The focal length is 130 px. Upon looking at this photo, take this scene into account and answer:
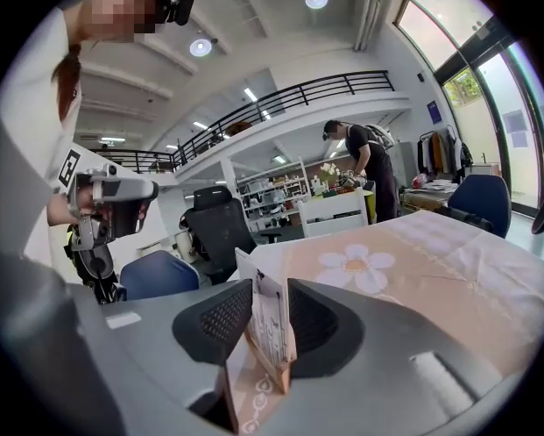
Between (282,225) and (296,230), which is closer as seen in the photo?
(296,230)

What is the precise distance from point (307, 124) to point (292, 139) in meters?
1.117

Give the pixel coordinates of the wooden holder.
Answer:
(275, 369)

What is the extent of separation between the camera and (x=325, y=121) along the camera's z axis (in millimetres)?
2554

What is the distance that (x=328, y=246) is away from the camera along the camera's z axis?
37.7cm

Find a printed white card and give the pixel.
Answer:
[265,320]

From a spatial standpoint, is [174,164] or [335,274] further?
[174,164]

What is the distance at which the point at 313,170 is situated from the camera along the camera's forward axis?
6.186 meters

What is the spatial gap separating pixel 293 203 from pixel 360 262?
3.085 metres

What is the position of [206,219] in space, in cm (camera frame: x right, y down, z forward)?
(-52.3, 1.5, 98.9)

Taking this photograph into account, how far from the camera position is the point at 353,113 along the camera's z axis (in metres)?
2.262

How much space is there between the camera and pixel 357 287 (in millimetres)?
195

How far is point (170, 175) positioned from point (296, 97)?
192.41 inches

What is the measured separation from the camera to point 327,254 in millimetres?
332

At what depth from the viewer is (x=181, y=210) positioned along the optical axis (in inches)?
204.68

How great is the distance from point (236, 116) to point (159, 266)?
4518 mm

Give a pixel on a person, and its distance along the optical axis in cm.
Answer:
(365,165), 124.5 cm

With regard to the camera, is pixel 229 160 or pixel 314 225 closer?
pixel 314 225

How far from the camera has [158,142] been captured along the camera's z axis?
14.025 feet

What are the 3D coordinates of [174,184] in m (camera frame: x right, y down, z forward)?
(-3.637, -1.241, 4.217)
